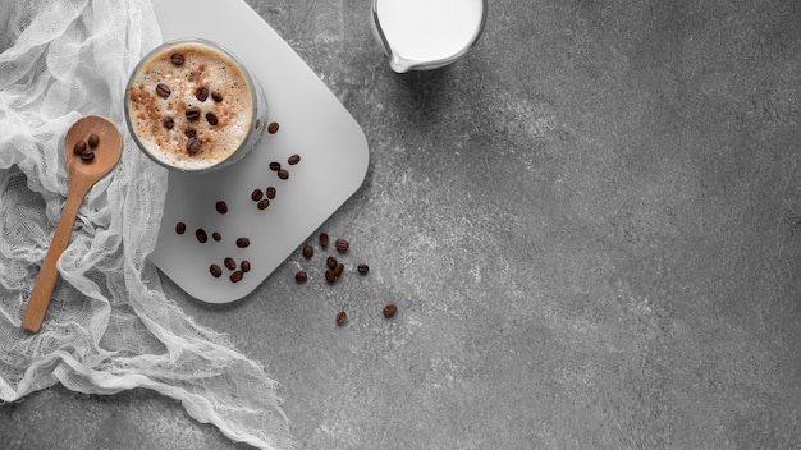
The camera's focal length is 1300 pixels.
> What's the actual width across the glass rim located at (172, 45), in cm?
Approximately 9.0 centimeters
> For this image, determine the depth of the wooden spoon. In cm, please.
Approximately 92.0 centimeters
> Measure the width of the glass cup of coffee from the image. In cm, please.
Approximately 8.9 centimeters
